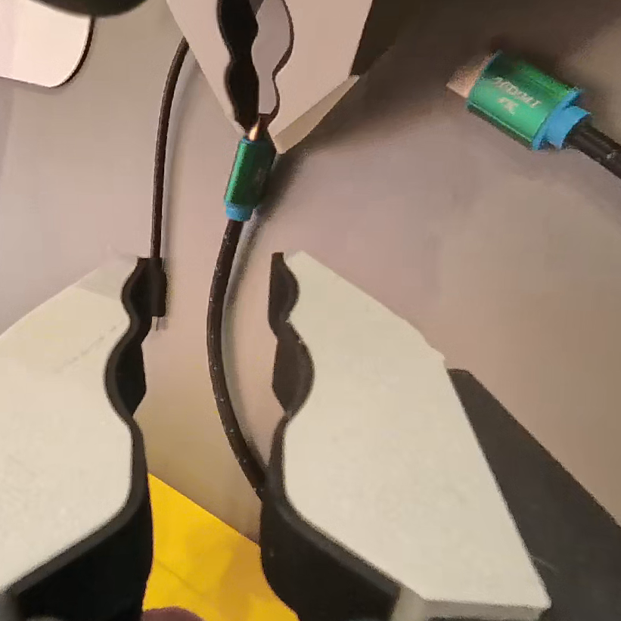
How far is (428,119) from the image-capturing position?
0.215 m

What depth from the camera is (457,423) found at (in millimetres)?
88

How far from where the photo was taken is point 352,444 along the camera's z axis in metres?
0.082

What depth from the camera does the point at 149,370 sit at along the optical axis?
0.961 ft

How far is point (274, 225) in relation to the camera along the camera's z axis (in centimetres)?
25.0

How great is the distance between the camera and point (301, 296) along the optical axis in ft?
0.362
